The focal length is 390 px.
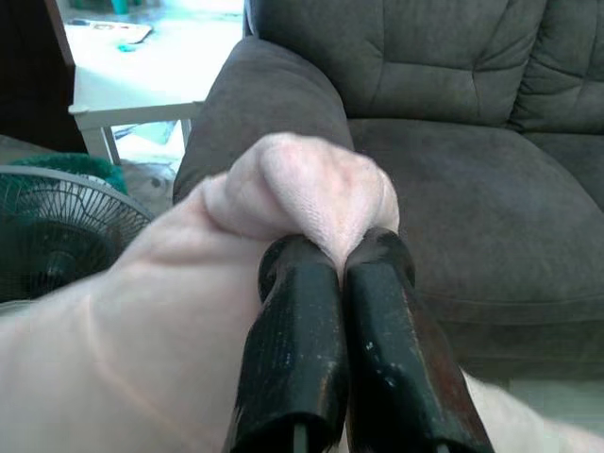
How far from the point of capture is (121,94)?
1029 mm

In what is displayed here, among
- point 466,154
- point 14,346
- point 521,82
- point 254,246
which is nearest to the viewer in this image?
point 254,246

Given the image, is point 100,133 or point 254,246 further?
point 100,133

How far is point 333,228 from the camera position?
0.085 meters

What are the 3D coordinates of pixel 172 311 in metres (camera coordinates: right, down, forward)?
(-0.041, 0.028, 0.119)

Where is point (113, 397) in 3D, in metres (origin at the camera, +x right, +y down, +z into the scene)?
(-0.059, 0.054, 0.118)

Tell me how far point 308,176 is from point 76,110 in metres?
1.058

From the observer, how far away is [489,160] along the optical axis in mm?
759

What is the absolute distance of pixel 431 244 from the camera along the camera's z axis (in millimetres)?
584

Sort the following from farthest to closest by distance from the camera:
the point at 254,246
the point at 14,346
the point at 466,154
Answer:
1. the point at 466,154
2. the point at 14,346
3. the point at 254,246

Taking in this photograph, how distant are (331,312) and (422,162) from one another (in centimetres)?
71.5

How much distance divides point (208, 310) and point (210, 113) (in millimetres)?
491

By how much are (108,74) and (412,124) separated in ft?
2.927

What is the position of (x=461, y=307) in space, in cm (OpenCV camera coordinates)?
(24.1, 12.7, 57.7)

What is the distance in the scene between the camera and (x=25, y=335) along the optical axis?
0.137 m

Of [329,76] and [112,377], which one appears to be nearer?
[112,377]

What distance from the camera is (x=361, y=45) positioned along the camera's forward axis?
0.834 meters

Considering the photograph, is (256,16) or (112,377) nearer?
(112,377)

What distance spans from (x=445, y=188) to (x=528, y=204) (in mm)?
147

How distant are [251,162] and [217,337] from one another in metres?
0.053

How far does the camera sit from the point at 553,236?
0.621 meters

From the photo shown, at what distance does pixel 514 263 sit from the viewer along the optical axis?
58.6 centimetres

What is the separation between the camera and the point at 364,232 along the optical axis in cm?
9.1
